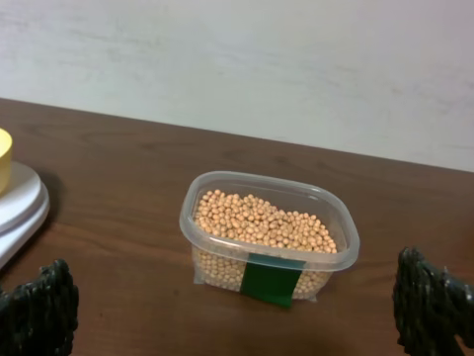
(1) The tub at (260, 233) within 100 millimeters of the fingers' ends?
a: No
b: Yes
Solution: a
